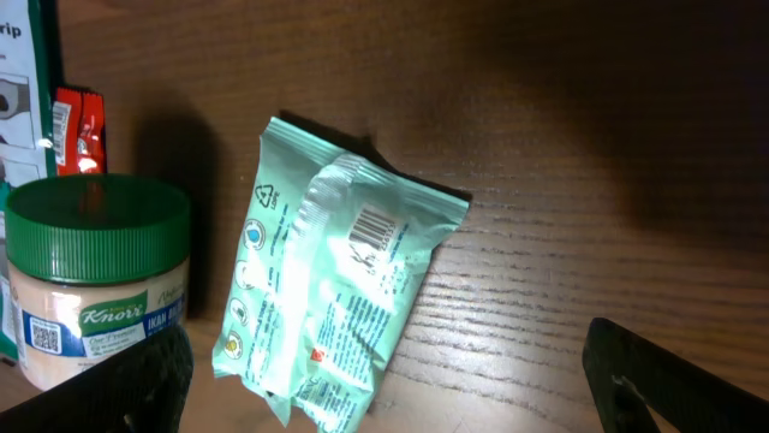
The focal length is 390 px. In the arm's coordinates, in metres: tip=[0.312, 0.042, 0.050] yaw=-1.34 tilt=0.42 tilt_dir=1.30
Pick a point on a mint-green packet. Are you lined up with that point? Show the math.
Mint-green packet: pixel (338, 289)
Going straight down, the gripper lands at: (441, 269)
Gap right in the picture ~ -0.034 m
Gap up in the picture ~ -0.006 m
Picture right, in the arm's axes = (cos(yaw), sin(yaw)) = (cos(-1.34), sin(-1.34)) = (0.229, -0.973)
Picture up, in the arm's axes = (-sin(yaw), cos(yaw)) = (0.973, 0.229)
Move = gap right * picture right + gap up * picture up = -0.034 * (0.229, -0.973) + (-0.006) * (0.973, 0.229) = (-0.014, 0.032) m
Target = tip + move = (0.312, 0.042) + (-0.014, 0.032) = (0.298, 0.074) m
Distance to move = sqrt((-0.014)**2 + 0.032**2) = 0.035 m
Lined up (within 0.02 m)? 0.035 >= 0.02, so no
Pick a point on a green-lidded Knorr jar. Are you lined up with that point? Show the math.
Green-lidded Knorr jar: pixel (97, 283)
Going straight down, the gripper lands at: (441, 269)
Gap right in the picture ~ -0.121 m
Gap up in the picture ~ -0.005 m
Picture right, in the arm's axes = (cos(yaw), sin(yaw)) = (cos(-1.34), sin(-1.34)) = (0.229, -0.973)
Picture up, in the arm's axes = (-sin(yaw), cos(yaw)) = (0.973, 0.229)
Move = gap right * picture right + gap up * picture up = -0.121 * (0.229, -0.973) + (-0.005) * (0.973, 0.229) = (-0.033, 0.117) m
Target = tip + move = (0.312, 0.042) + (-0.033, 0.117) = (0.279, 0.159) m
Distance to move = sqrt((-0.033)**2 + 0.117**2) = 0.122 m
Lined up (within 0.02 m)? 0.122 >= 0.02, so no
